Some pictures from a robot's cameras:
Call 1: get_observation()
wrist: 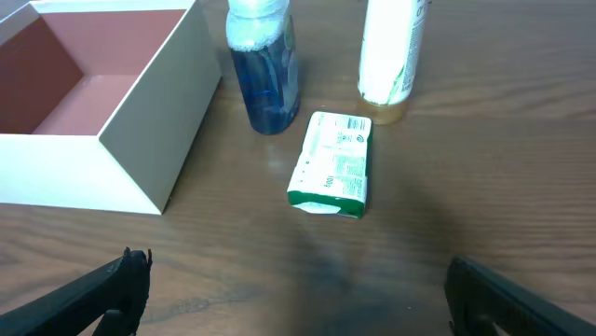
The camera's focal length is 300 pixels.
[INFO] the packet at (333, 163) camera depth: 228 mm
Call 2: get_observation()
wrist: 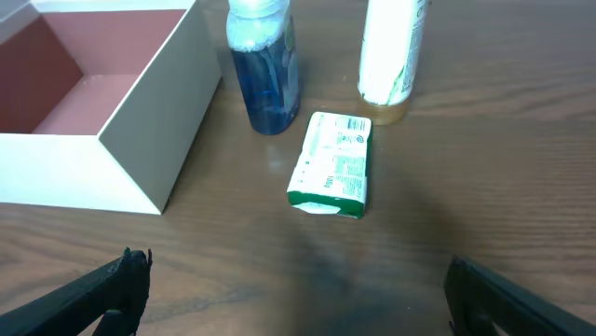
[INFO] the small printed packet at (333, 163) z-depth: 229 mm
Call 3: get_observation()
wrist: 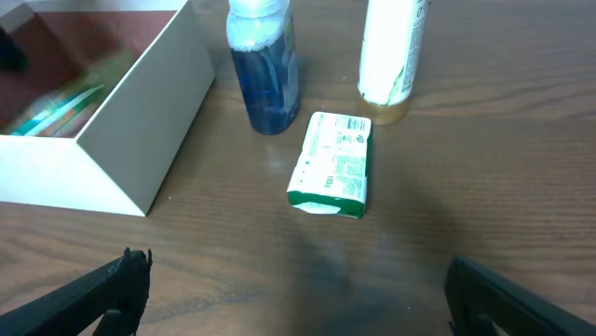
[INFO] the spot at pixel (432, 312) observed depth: 186 mm
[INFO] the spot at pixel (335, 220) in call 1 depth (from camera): 230 mm
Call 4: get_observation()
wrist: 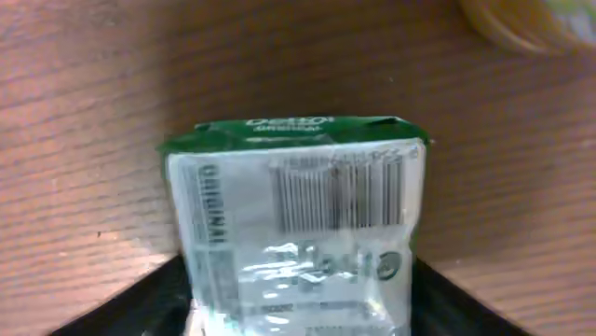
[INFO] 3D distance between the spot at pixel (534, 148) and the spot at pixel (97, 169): 127 mm
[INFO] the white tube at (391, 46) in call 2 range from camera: 228 mm
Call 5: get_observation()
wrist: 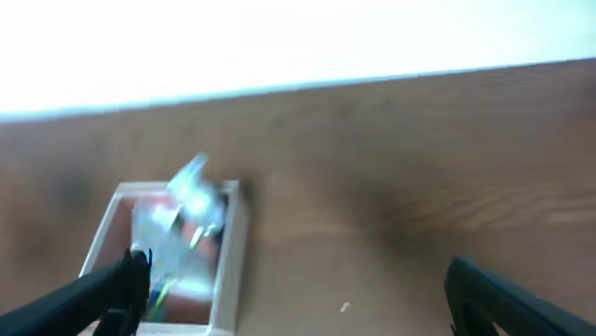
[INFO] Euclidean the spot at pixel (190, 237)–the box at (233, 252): 116 mm
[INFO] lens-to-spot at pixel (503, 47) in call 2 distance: 347 mm
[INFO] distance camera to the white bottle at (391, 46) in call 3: 228 mm
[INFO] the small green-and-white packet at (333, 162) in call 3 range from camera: 229 mm
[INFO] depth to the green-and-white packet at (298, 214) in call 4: 61 mm
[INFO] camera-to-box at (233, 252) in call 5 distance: 415 mm
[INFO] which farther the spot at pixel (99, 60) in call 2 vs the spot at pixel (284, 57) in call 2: The spot at pixel (99, 60) in call 2
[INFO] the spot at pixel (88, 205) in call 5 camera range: 559 mm
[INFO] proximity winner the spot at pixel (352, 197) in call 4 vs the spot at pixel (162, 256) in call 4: The spot at pixel (352, 197) in call 4
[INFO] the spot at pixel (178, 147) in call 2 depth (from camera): 266 mm
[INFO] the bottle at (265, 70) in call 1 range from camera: 236 mm
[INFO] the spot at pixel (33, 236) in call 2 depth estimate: 242 mm
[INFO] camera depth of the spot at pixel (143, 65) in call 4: 78 mm
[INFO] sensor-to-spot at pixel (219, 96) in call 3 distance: 333 mm
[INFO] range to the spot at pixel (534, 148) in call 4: 86 mm
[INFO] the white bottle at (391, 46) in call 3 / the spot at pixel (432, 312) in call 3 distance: 187 mm
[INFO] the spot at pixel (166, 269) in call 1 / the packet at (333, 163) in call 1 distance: 144 mm
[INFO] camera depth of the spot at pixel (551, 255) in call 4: 97 mm
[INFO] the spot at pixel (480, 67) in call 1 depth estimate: 328 mm
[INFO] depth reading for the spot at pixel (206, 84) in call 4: 80 mm
